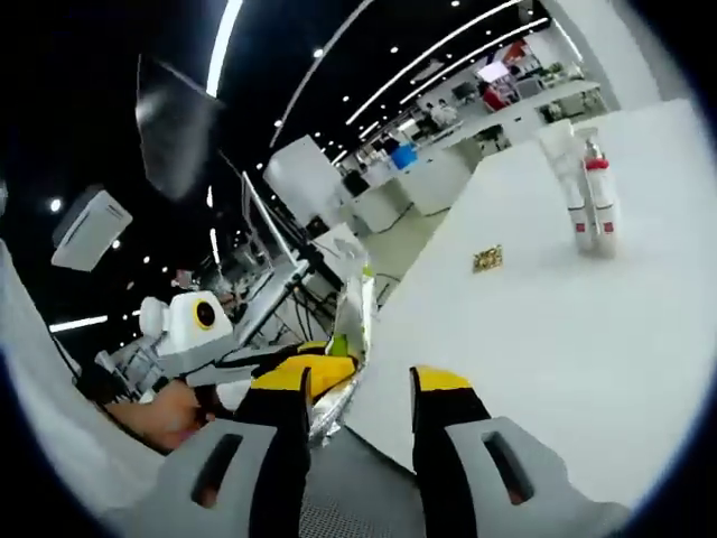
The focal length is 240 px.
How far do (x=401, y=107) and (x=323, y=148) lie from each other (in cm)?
222.3

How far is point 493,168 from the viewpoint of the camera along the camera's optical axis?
2.463 feet

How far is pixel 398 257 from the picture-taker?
2.694 metres

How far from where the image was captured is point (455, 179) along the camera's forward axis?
2.497 m

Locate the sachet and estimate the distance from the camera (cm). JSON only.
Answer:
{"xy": [352, 336], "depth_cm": 14.4}

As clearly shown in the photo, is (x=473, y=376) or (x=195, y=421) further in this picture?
(x=473, y=376)

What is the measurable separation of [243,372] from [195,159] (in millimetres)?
550

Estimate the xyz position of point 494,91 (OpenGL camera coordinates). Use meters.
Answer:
(2.207, 2.859, -2.653)

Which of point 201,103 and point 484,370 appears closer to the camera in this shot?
point 484,370

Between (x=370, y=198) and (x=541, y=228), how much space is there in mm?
3501

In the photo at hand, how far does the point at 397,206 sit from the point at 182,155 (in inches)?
143.85

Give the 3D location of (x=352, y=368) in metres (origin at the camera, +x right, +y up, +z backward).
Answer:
(-0.005, -0.063, -0.135)

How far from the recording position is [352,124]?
184.84 inches

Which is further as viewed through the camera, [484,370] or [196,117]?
[196,117]

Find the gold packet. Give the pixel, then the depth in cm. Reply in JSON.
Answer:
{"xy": [486, 259], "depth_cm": 40.4}

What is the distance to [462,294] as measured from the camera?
1.260 feet

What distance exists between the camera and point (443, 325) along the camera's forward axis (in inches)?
14.04

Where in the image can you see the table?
[583,336]

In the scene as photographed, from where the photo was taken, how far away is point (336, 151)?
15.482 ft

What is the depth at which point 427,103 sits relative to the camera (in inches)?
174.98
